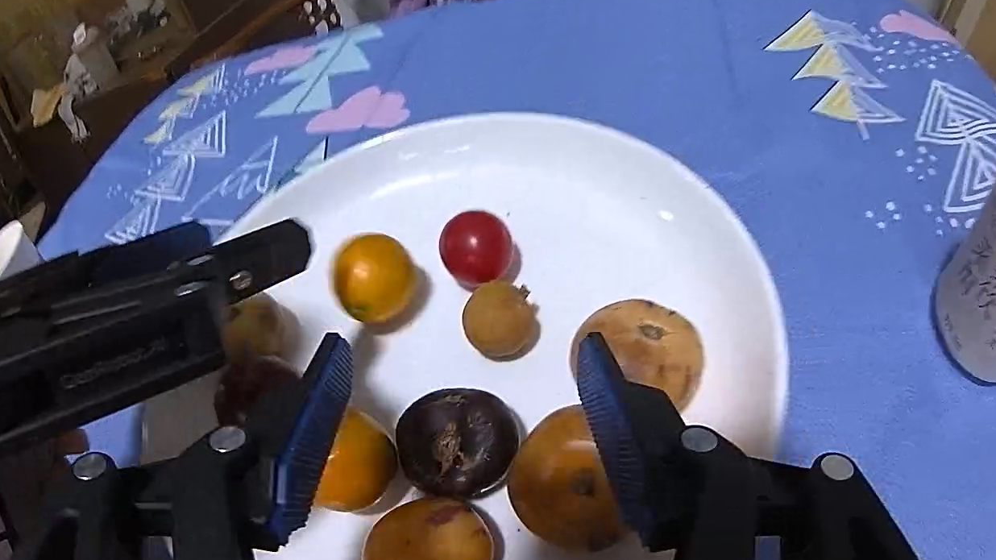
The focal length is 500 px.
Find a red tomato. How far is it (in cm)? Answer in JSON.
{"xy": [476, 245], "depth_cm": 20.0}
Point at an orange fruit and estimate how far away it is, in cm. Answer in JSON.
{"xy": [375, 277], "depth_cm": 19.1}
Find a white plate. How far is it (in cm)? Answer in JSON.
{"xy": [706, 201], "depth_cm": 18.1}
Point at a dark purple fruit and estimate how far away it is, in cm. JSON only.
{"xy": [458, 442], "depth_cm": 14.6}
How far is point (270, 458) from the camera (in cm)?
7.3
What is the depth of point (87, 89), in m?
1.033
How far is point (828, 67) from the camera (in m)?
0.257
